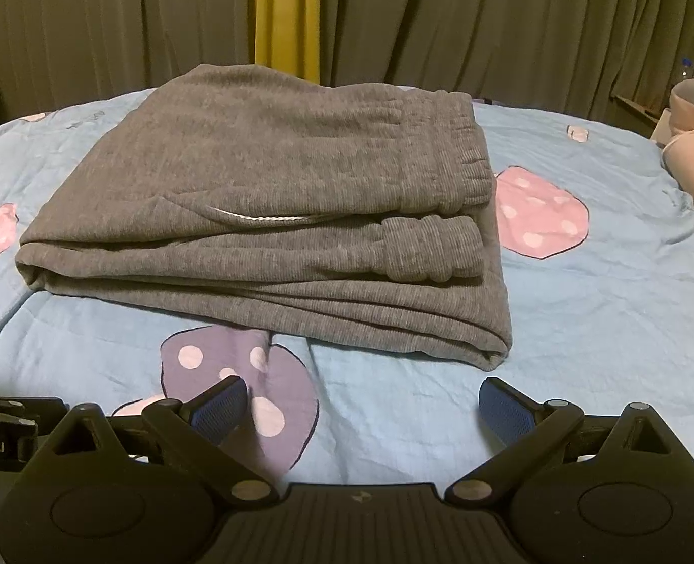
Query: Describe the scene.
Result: A folded gray-brown garment with ribbed cuffs lies on a light blue cloth printed with pink and purple spotted shapes. Dark curtains with a yellow strip hang behind it. A black two-fingered gripper with blue pads is open in the foreground.
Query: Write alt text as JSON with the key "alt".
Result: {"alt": "A folded gray-brown garment on a light blue patterned bedspread, with black gripper fingers in the foreground"}
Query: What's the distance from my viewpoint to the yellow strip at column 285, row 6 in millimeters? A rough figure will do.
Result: 851 mm or so.
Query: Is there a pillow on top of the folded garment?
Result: No, nothing is on it.
